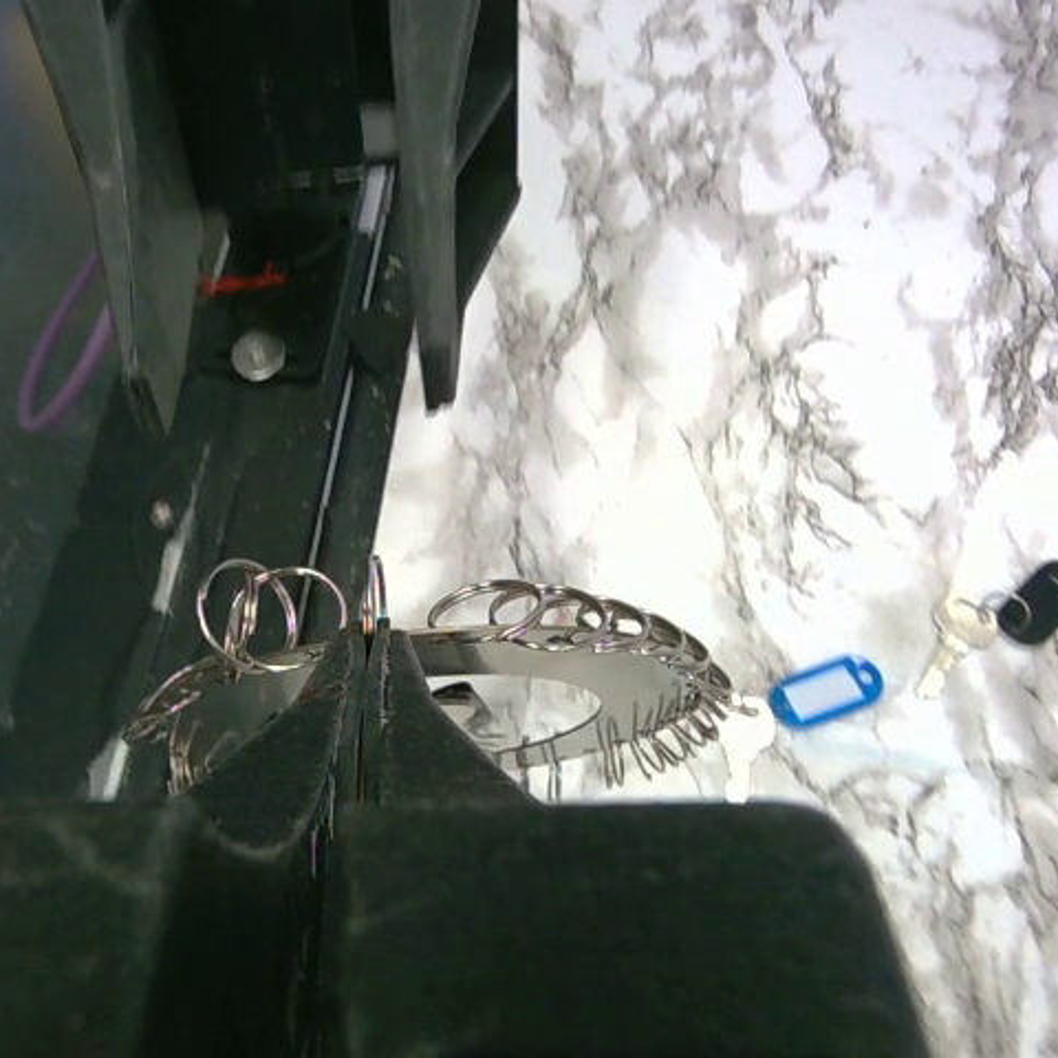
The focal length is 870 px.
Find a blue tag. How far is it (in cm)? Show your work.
Position in the image: (840, 684)
Edge pixels: (775, 710), (879, 672)
Apparent span = √((879 - 775)² + (710 - 672)²) = 111 px
Actual span ≈ 4.9 cm
Distance from the camera = focal length · actual span / apparent span = 870 · 4.9 / 111 = 38.4 cm
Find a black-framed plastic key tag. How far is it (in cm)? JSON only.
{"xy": [1052, 594], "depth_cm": 36.9}
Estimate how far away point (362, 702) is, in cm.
11.1
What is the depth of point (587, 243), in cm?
48.4
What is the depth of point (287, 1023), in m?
0.06
